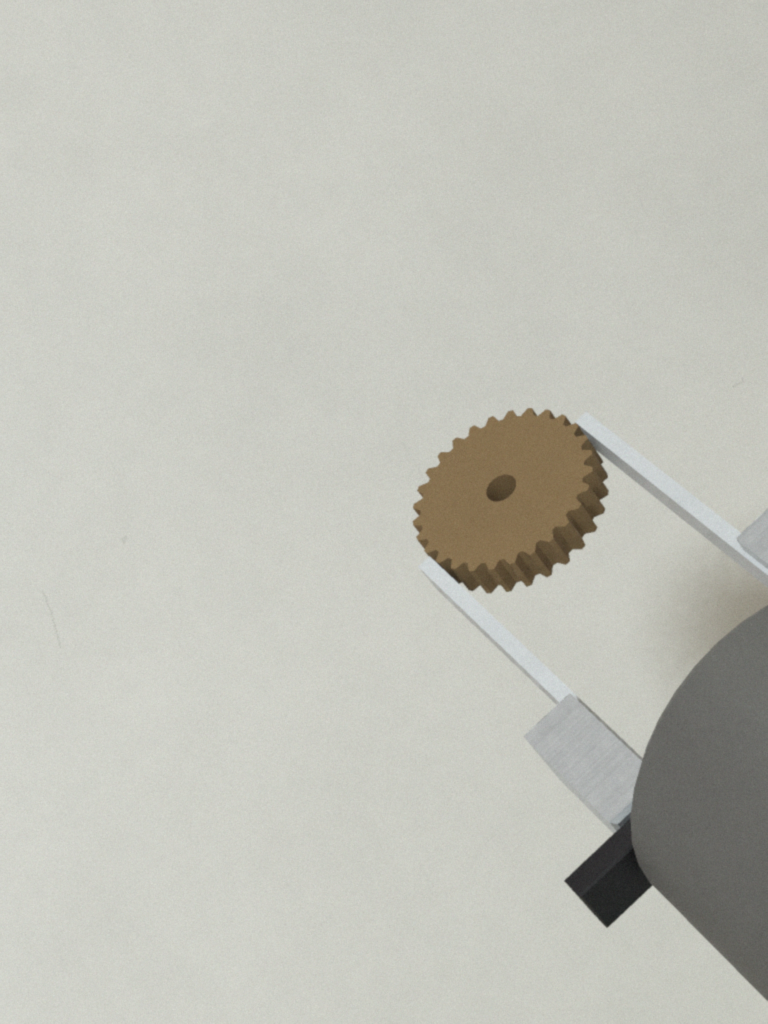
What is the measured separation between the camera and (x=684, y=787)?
1.446ft

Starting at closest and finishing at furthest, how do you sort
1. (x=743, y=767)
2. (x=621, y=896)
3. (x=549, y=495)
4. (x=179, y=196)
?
(x=743, y=767) < (x=621, y=896) < (x=549, y=495) < (x=179, y=196)

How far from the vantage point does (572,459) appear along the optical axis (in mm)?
542

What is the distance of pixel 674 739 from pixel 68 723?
28.7 cm

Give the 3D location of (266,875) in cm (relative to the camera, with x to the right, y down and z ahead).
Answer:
(-3.5, 10.7, 68.1)

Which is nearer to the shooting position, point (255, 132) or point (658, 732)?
point (658, 732)

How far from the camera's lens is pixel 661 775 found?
17.55 inches

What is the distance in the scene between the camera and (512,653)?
1.694 ft

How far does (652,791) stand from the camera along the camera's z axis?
1.472ft

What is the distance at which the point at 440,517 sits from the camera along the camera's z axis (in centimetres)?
55.2

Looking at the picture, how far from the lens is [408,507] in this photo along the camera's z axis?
2.350 ft

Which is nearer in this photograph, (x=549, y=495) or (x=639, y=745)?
(x=549, y=495)

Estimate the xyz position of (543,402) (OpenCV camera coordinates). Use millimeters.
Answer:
(50, -34, 730)

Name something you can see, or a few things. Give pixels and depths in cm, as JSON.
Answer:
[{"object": "gear", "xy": [511, 500], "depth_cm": 54.4}]

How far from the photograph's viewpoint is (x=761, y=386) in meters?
0.738

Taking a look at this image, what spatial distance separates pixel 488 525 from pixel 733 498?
0.666ft

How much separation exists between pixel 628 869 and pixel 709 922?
0.031m
